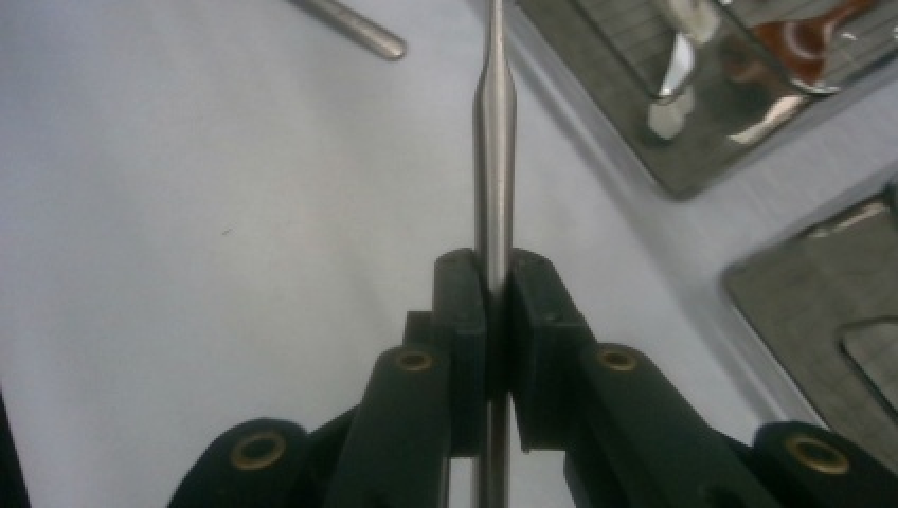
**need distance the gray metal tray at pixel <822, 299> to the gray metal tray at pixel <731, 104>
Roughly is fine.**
7 cm.

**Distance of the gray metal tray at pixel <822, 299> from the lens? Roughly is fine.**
15 cm.

